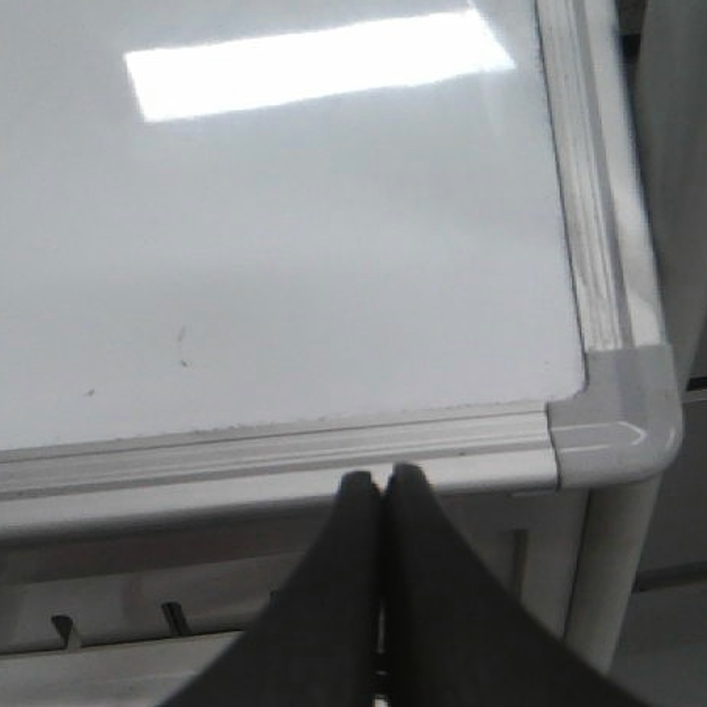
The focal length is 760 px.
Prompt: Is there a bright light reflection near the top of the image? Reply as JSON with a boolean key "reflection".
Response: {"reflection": true}

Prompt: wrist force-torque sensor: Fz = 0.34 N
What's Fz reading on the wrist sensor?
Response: Fz is reading 0.34 N.

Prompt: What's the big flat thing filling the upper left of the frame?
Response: A whiteboard

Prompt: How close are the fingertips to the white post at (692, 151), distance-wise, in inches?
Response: 4.4 inches.

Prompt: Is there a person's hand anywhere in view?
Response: No, there's no hand in view.

